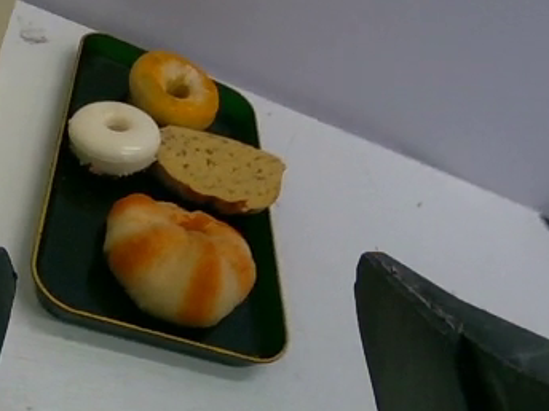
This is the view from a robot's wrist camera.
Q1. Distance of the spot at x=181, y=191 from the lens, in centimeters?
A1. 48.0 cm.

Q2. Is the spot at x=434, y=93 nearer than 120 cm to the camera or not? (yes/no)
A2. Yes.

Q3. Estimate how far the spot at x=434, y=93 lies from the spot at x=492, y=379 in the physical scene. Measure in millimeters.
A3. 701 mm.

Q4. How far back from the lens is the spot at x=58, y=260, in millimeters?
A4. 392 mm.

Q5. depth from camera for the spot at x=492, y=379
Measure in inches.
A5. 3.2 in.

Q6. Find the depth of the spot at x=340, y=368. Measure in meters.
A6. 0.480 m.

